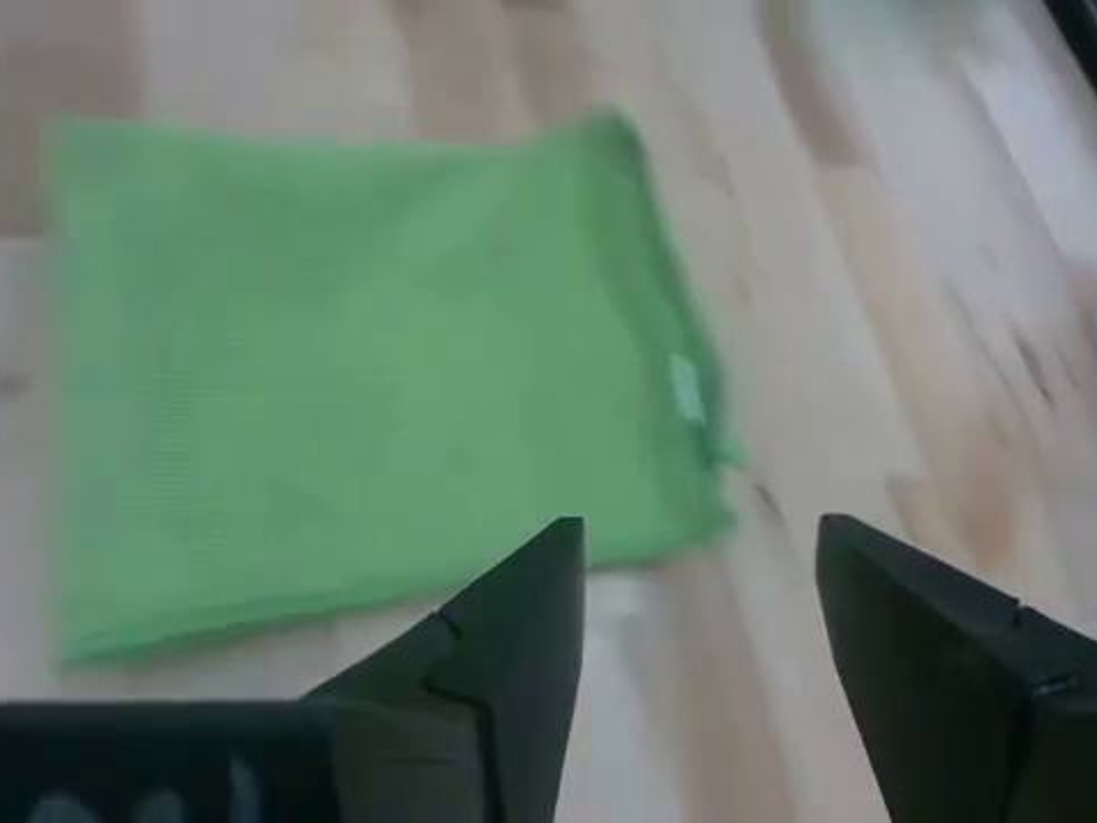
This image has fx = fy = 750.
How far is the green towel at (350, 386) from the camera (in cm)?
23.6
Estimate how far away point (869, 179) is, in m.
0.354
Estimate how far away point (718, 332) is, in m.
0.289
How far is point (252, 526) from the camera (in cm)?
21.0
